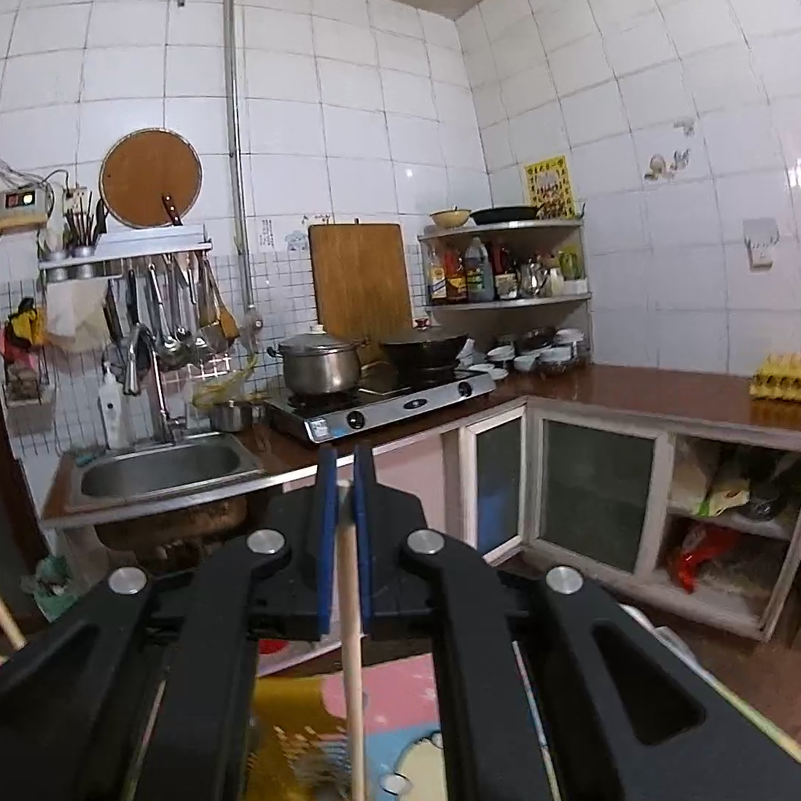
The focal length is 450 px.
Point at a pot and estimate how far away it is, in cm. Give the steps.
Position in the image: (322, 363)
Edges: (285, 381), (359, 343)
Span in pixels = sqrt((359 - 285)^2 + (381 - 343)^2) = 83 px
Physical span: about 25.5 cm
Depth = focal length * physical span / span in pixels = 450 * 25.5 / 83 = 138.3 cm
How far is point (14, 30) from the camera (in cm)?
109.6
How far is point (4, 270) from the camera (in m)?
1.20
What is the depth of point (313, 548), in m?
0.08
